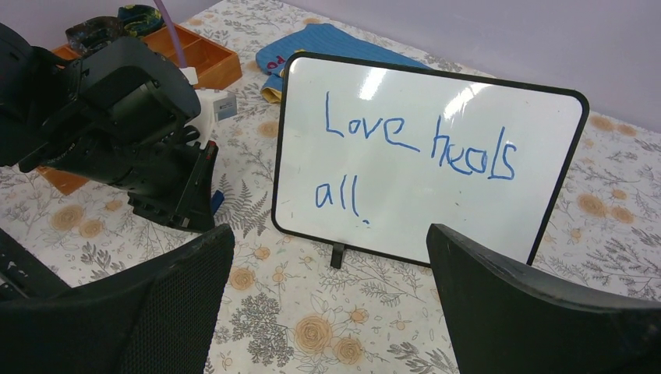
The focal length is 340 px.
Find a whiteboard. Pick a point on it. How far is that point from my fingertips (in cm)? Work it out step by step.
Where the fingertips would meet: at (331, 232), depth ≈ 14.9 cm
Whiteboard: at (418, 147), depth ≈ 35.0 cm
Forward = object depth - fingertip depth = 35.0 - 14.9 = 20.1 cm
Right of the fingertips ≈ 8.9 cm
Down from the fingertips ≈ -6.3 cm
Distance = √(forward² + right² + down²) = √(20.1² + 8.9² + (-6.3)²) = 22.9 cm
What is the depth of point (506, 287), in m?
0.084
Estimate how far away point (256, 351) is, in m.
0.353
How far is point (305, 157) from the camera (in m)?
0.381
